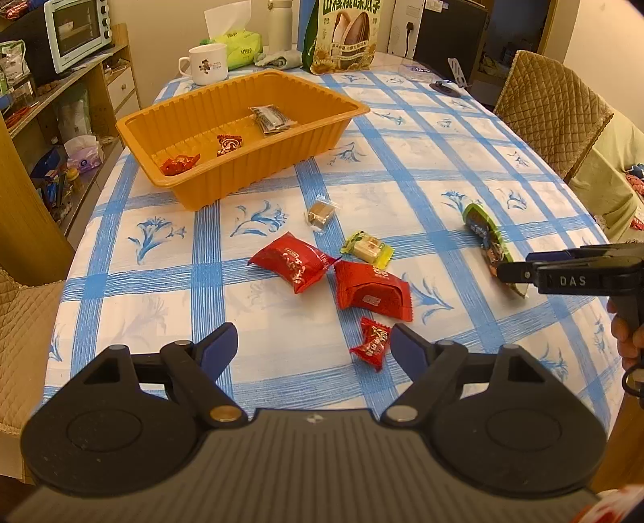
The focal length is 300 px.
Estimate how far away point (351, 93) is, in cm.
53.9
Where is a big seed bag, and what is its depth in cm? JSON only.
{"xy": [343, 36], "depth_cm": 54.9}
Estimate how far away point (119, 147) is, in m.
1.002
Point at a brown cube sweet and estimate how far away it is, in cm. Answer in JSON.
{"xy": [319, 213], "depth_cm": 29.3}
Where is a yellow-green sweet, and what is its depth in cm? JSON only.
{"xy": [366, 248], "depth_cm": 26.8}
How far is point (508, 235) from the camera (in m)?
0.315
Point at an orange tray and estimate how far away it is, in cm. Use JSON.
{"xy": [225, 178], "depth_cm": 28.6}
